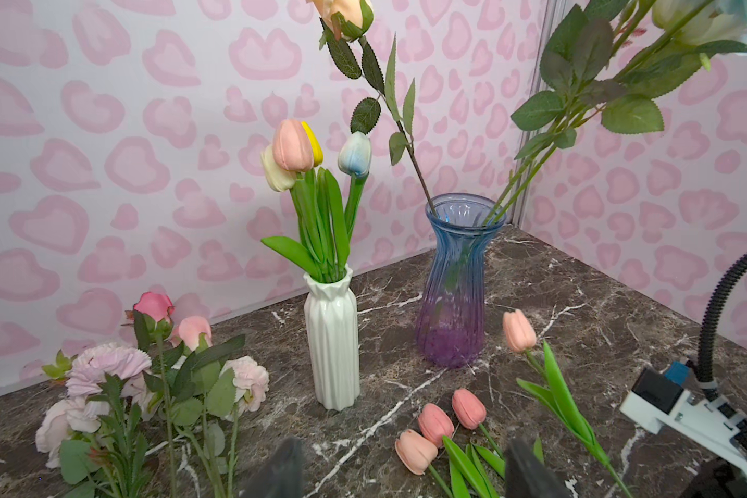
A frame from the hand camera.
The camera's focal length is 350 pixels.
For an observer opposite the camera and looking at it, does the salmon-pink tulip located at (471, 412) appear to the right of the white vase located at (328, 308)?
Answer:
No
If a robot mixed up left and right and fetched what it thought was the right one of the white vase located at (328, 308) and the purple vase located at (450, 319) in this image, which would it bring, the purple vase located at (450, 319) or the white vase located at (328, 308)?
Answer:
The white vase
